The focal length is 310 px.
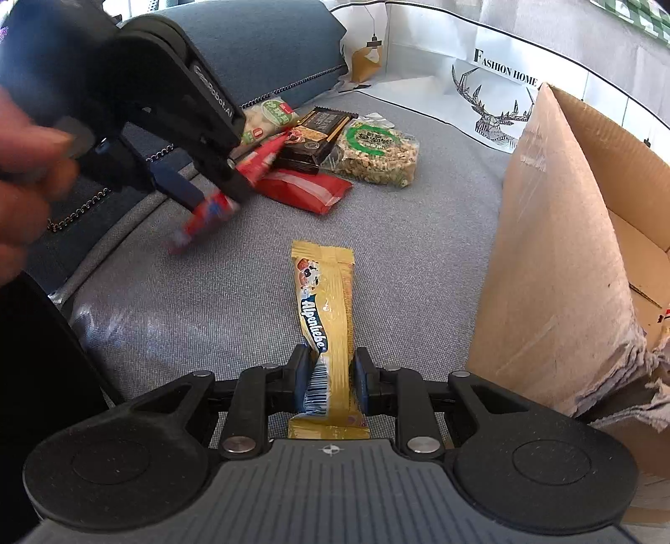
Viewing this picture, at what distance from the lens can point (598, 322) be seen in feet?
0.197

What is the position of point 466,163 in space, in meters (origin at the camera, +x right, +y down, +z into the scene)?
(0.155, -0.136, 0.321)

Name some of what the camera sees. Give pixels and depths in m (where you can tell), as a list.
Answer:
- green-labelled pale packet (268, 117): 0.305 m
- flat red packet (306, 188): 0.246 m
- open cardboard box (553, 251): 0.105 m
- green ring label (377, 151)
- dark chocolate bar (318, 134): 0.276 m
- yellow Alpenliebe packet (327, 310): 0.138 m

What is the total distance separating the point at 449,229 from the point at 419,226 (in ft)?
0.092

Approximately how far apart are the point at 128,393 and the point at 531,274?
0.222 meters

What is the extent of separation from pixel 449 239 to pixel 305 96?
0.318m

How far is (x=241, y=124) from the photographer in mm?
127

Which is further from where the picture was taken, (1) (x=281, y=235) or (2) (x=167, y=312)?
(1) (x=281, y=235)

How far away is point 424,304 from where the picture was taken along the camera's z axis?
0.203 metres

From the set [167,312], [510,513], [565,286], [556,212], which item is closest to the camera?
[510,513]

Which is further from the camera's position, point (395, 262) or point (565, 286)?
point (395, 262)

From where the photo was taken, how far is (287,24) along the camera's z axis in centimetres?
29.6

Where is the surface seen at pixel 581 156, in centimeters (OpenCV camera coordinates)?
(11.4, -5.7, 10.0)

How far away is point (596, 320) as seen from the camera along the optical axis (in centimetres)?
6.1

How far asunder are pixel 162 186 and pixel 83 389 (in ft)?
0.457

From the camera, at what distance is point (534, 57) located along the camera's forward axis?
356mm

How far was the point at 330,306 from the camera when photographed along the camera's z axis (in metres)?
0.140

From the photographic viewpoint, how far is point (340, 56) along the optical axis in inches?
16.89
